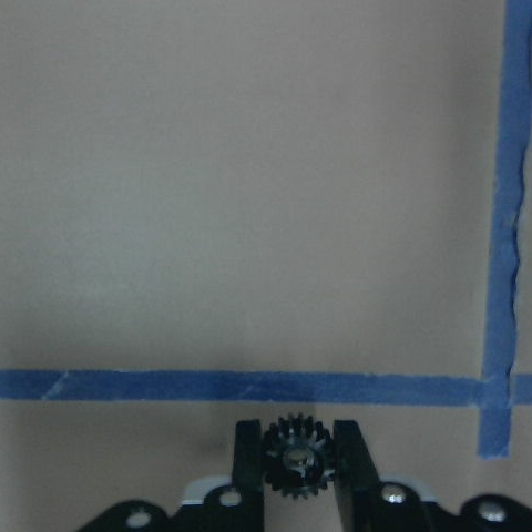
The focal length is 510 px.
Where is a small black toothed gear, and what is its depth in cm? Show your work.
Pixel: (296, 446)
Edges: (263, 456), (334, 456)
Apparent span = 334 - 263 = 71 px
Real span: about 2.0 cm
Distance = focal length * real span / apparent span = 510 * 2.0 / 71 = 14.4 cm
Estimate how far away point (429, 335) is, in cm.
18.3
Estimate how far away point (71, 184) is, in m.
0.182
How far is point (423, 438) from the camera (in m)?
0.187
